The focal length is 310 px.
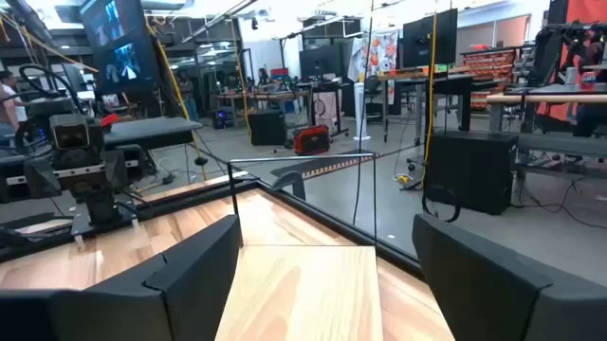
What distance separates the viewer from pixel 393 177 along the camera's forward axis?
3236mm

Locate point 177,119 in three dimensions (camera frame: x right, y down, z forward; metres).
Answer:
(-0.545, -0.236, 1.357)

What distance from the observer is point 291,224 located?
2.061 ft

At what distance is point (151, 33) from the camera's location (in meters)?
0.99

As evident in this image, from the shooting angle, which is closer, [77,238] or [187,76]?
[77,238]

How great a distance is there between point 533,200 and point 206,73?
16.321 ft

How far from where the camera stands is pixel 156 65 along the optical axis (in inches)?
40.63

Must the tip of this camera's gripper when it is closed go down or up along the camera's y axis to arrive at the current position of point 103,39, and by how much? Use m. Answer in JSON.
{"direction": "up", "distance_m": 0.566}

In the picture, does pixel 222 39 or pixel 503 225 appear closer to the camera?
pixel 503 225

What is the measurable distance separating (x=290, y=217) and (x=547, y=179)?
2.99 metres

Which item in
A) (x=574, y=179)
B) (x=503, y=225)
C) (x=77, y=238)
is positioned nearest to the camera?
(x=77, y=238)

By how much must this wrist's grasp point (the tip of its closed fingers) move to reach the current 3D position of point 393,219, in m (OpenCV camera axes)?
(0.693, 0.336, 2.246)

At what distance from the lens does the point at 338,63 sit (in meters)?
4.88

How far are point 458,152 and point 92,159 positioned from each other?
2.33 metres

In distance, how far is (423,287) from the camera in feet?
1.33

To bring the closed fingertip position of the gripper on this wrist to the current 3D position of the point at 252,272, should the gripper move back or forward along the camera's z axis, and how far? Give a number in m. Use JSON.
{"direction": "forward", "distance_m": 0.301}

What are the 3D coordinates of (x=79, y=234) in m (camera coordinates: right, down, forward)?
(-0.459, 0.127, 0.631)

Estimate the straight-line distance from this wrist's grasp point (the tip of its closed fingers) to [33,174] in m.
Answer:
0.52

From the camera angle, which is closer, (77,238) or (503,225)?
(77,238)

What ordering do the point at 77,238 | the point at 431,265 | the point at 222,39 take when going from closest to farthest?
the point at 431,265 < the point at 77,238 < the point at 222,39

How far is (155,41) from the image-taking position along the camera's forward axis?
3.376 ft

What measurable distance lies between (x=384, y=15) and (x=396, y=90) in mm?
1453

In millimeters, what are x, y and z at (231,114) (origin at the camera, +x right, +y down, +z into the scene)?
(-1276, -1087, 5671)

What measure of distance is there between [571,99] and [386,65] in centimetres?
373.5

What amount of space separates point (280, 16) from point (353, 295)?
18.867 feet

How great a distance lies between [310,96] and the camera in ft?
16.05

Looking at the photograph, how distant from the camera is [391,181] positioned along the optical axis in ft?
10.33
